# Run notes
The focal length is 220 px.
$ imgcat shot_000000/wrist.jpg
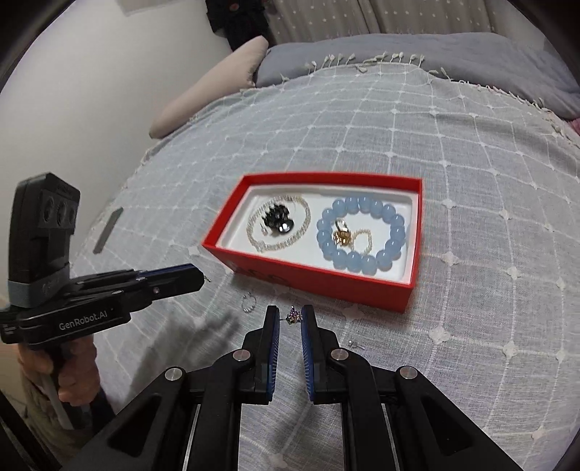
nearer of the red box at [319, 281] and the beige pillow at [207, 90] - The red box.
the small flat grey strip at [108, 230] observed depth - 20.3 inches.
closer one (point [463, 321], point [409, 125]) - Point [463, 321].
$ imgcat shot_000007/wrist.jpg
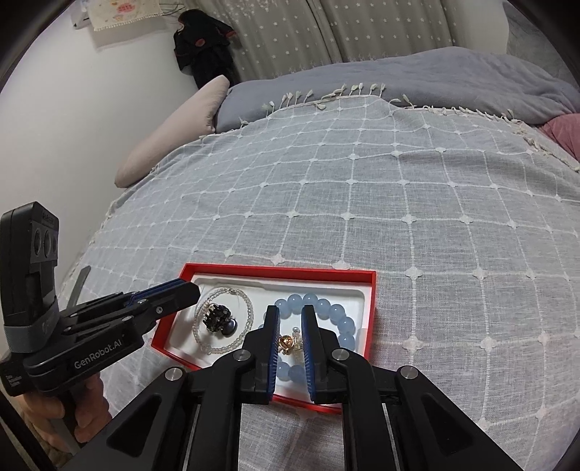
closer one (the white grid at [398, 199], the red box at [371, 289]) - The red box.
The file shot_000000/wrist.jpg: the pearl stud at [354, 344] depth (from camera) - 6.3 inches.
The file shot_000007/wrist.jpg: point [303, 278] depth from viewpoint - 6.7 inches.
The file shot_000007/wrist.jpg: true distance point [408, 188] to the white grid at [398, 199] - 1.0 inches.
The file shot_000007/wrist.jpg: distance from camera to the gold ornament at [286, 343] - 5.9 inches.
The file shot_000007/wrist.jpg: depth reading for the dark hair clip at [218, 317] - 6.6 inches.
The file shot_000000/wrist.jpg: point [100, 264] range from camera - 16.8 inches.
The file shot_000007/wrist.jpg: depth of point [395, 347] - 6.1 inches.
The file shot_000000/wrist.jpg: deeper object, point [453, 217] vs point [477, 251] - Point [453, 217].
